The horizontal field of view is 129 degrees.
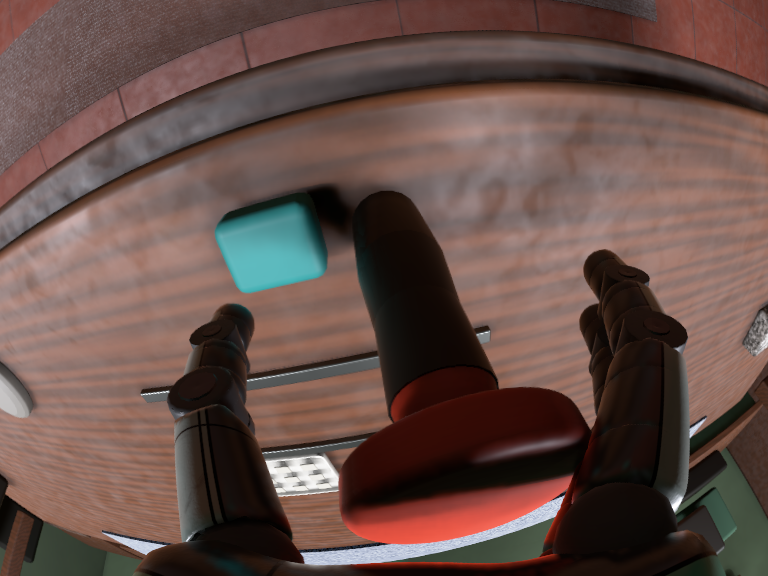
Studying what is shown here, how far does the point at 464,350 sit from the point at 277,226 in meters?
0.125

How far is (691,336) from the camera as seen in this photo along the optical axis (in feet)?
1.197

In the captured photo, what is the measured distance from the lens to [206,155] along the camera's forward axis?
175mm

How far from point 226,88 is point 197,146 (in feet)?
0.187

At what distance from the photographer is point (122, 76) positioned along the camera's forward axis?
0.696 m

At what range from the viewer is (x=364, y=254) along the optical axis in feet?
0.515

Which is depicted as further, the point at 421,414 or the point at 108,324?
the point at 108,324

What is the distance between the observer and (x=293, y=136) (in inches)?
7.01

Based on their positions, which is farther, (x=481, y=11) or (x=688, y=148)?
(x=481, y=11)

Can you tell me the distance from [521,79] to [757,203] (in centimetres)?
40.0

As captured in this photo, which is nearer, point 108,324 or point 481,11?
point 108,324

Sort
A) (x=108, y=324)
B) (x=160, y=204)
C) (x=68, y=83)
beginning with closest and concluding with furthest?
(x=160, y=204) < (x=108, y=324) < (x=68, y=83)

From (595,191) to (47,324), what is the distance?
0.502 m

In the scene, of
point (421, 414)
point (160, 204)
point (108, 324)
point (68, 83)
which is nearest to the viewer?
point (421, 414)

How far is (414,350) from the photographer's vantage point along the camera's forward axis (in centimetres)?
10.0

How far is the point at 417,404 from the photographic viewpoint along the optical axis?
0.088m

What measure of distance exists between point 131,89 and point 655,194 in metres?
1.269

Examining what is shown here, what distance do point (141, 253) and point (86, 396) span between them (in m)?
0.240

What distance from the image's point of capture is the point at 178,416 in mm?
72

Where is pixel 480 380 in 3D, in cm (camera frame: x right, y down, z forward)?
(2.7, 2.6, 9.1)

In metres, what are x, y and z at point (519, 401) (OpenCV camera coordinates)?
(0.027, 0.022, 0.061)

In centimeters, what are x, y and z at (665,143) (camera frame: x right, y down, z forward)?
(23.5, -12.0, 19.9)

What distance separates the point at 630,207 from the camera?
230 mm
